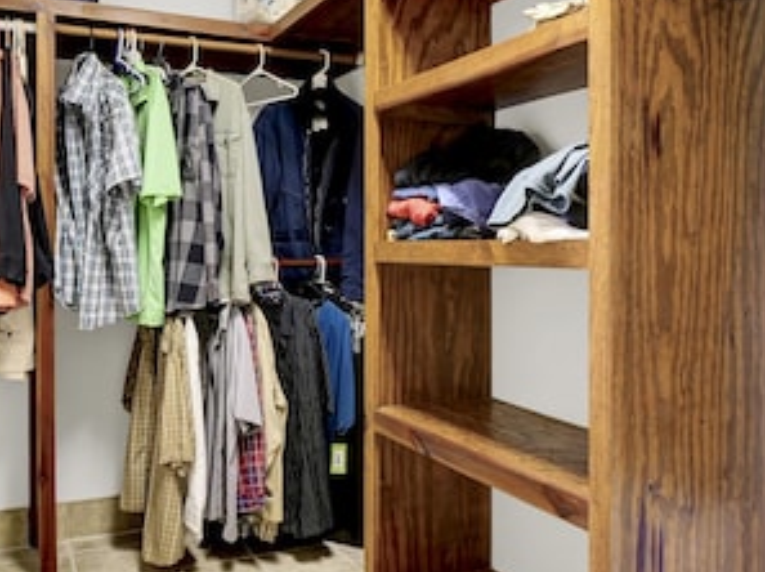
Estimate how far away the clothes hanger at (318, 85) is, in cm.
287.9
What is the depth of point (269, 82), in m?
3.141
